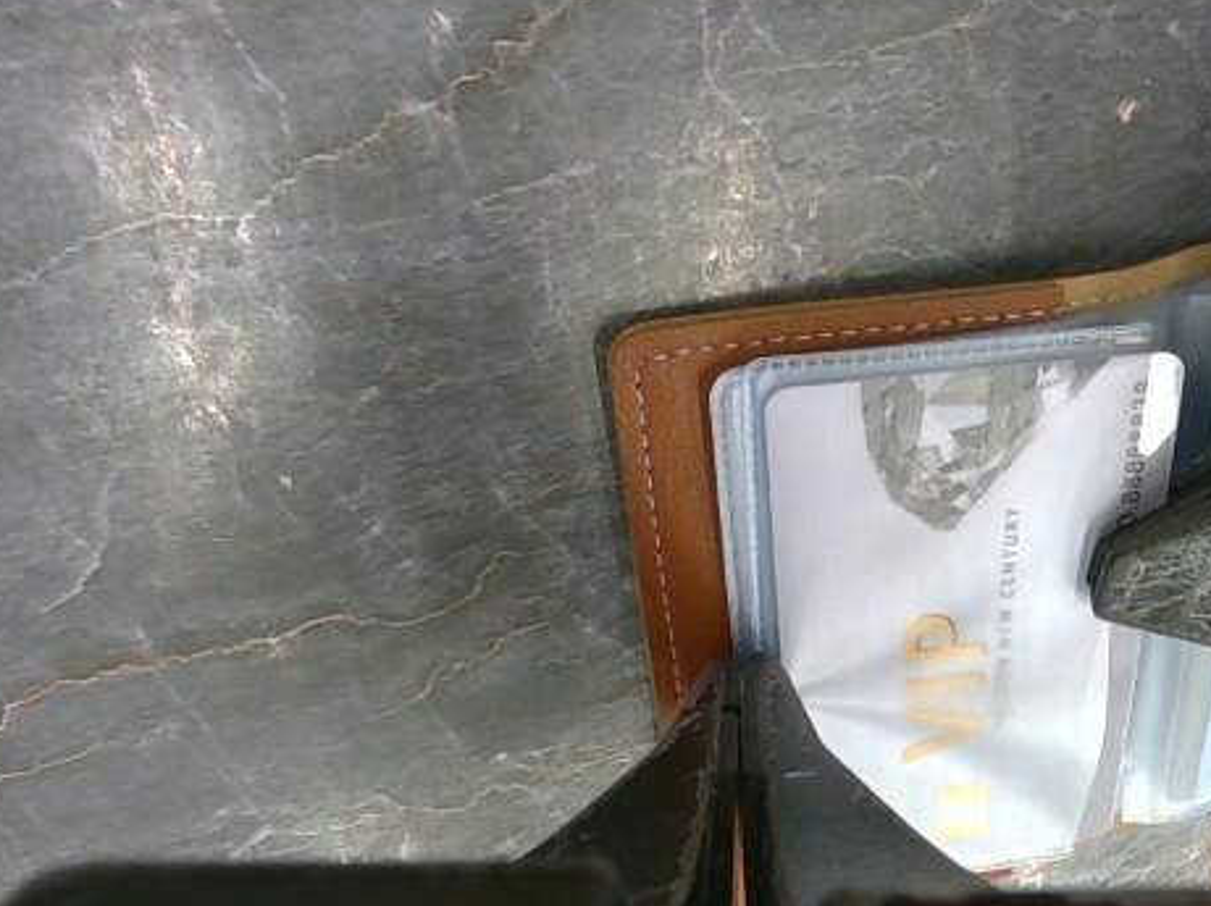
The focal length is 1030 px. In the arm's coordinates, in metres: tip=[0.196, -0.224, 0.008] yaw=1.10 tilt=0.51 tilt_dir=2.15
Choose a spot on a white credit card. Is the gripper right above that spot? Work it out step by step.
White credit card: pixel (939, 502)
Where the gripper would land: (730, 674)
Error right in the picture: about 0.027 m
Error up in the picture: about 0.028 m
Picture right, in the arm's axes = (cos(yaw), sin(yaw)) = (cos(1.10), sin(1.10)) = (0.454, 0.891)
Picture up, in the arm's axes = (-sin(yaw), cos(yaw)) = (-0.891, 0.454)
Move = error right * picture right + error up * picture up = 0.027 * (0.454, 0.891) + 0.028 * (-0.891, 0.454) = (-0.013, 0.037) m
New position = tip + move = (0.196, -0.224) + (-0.013, 0.037) = (0.183, -0.187) m
Distance to move = sqrt((-0.013)^2 + 0.037^2) = 0.039 m
Lined up (within 0.02 m)? 0.039 >= 0.02, so no
